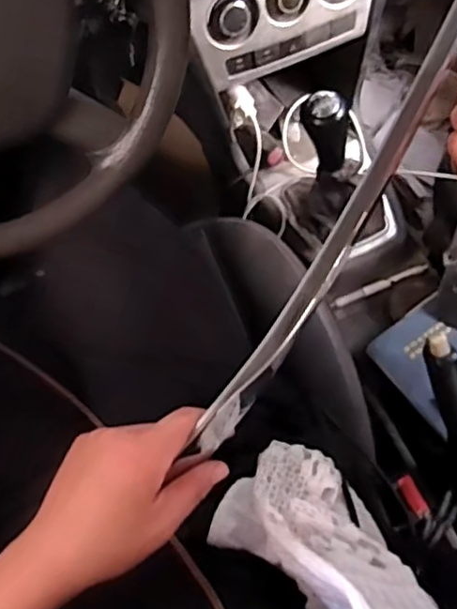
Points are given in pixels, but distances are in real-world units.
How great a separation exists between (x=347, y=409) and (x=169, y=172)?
0.437 m

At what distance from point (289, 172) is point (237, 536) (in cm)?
50.3

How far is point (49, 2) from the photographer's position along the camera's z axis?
16.06 inches

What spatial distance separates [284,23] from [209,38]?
0.091 m

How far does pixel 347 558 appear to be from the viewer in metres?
0.403

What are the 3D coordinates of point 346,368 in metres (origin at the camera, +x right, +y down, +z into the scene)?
(0.127, 0.067, 0.688)

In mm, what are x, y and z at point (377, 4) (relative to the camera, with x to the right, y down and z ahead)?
(174, -357, 713)

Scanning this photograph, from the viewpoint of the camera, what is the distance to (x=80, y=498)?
1.195ft

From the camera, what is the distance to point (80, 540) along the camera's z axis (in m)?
0.355

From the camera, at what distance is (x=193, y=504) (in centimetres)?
39.1

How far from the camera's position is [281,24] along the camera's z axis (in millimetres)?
691

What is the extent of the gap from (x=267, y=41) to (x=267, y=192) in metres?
0.192

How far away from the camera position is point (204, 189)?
2.969ft

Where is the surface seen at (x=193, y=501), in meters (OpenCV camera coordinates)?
(-0.023, 0.121, 0.391)

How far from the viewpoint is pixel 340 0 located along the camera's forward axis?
70.1 cm

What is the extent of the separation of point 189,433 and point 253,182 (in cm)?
48.4

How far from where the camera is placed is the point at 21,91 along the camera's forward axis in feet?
1.424
